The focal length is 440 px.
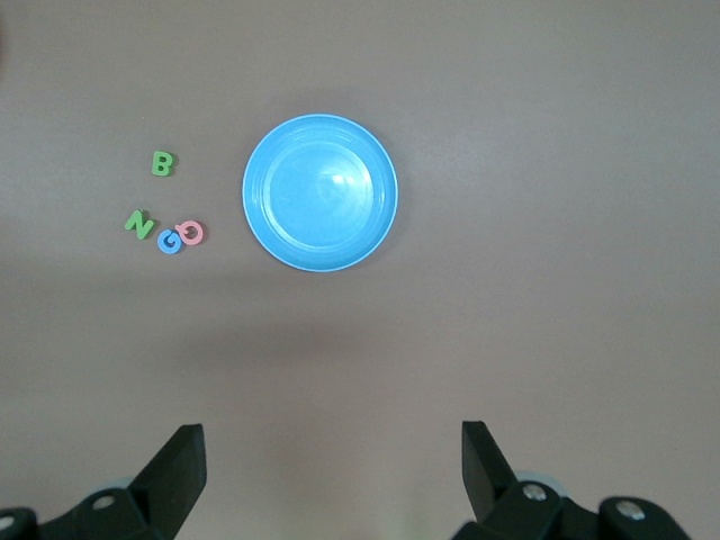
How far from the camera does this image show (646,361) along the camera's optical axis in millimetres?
598

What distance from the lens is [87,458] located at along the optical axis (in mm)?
638

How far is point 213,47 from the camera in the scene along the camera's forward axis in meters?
0.551

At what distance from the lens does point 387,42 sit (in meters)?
0.546

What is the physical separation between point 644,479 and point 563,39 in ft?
2.026

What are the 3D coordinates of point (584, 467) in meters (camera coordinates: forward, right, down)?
(0.623, 0.320, 0.282)

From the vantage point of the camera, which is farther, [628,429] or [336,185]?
[628,429]

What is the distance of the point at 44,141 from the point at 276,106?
0.314 m

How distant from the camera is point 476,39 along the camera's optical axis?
543 millimetres

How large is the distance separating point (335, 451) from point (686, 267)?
545mm

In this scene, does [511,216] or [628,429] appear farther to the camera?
[628,429]

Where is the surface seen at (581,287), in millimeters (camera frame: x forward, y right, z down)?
(585, 295, 21)

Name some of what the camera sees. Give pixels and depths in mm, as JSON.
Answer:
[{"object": "blue plate", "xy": [321, 192], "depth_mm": 572}]

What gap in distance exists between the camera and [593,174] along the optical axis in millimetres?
563

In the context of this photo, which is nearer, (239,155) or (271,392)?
(239,155)

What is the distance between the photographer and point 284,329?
60.4 cm

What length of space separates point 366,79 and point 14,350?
621 mm

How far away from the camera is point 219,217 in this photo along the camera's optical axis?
0.583 meters
